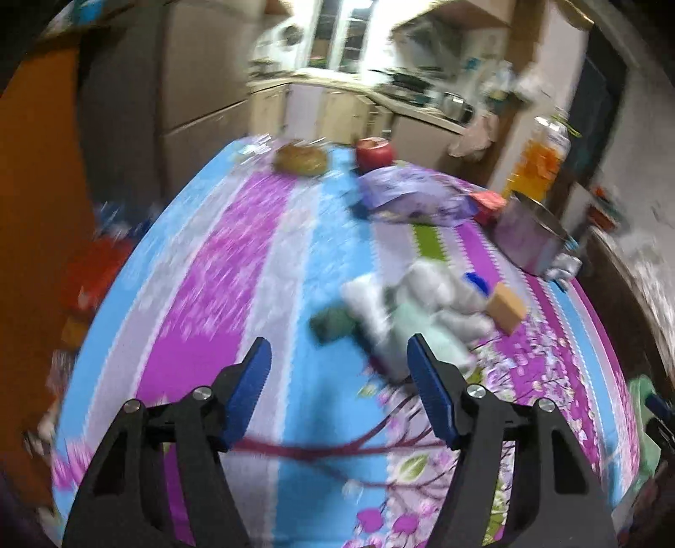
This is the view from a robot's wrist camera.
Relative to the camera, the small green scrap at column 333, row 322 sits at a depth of 191 millimeters.
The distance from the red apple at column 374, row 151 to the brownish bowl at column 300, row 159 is 127 millimeters.
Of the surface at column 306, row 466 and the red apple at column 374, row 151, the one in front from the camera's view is the surface at column 306, row 466.
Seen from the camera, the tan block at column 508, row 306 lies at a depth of 234 millimeters.
